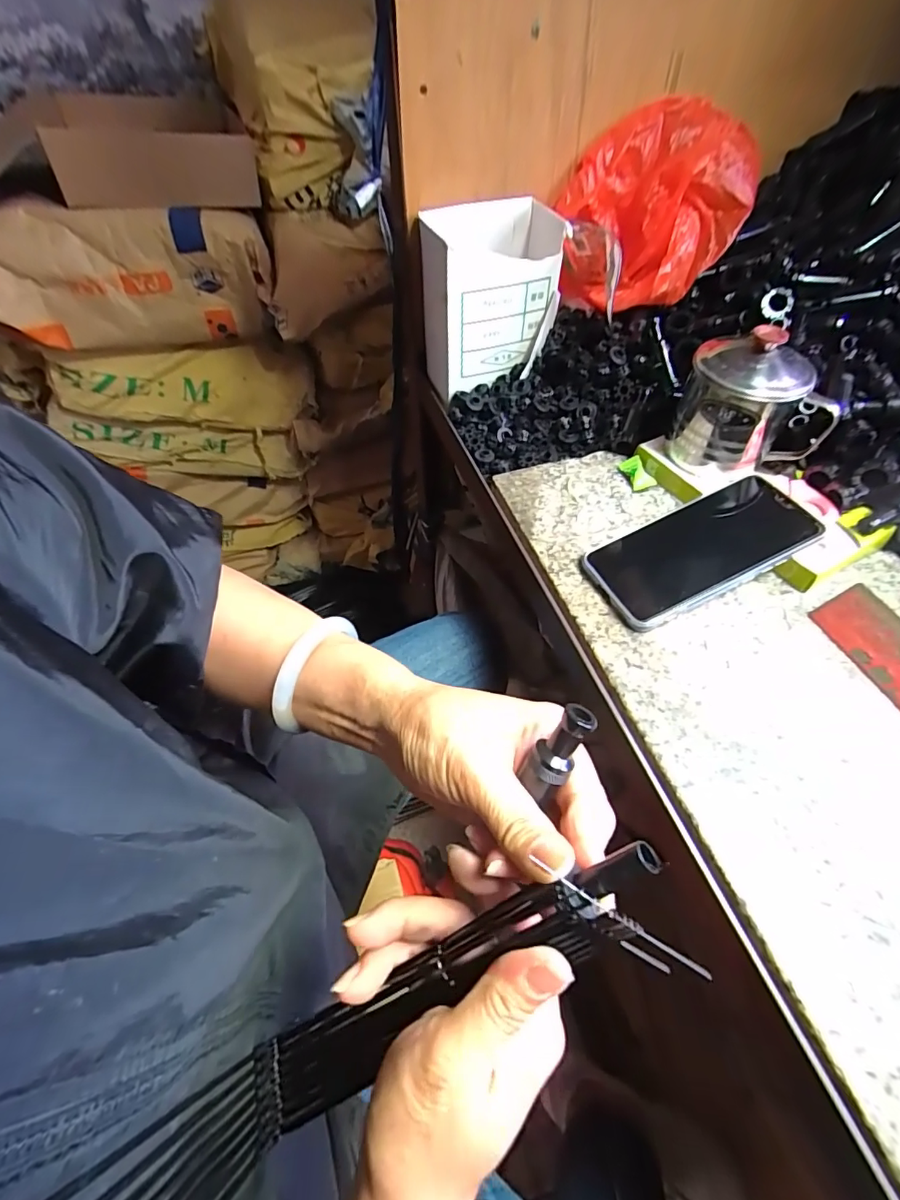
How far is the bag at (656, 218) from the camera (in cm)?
46.1
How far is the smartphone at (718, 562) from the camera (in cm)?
35.5
